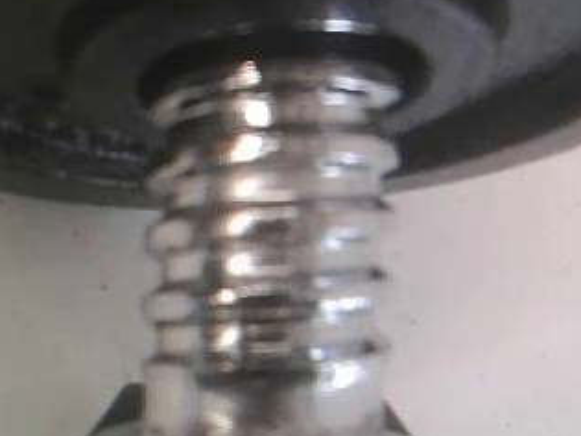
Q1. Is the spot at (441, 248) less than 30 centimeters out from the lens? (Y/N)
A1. Y

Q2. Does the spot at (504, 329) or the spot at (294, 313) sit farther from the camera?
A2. spot at (504, 329)

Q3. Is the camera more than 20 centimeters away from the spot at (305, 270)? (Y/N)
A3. N

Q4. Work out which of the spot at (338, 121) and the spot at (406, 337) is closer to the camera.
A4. spot at (338, 121)

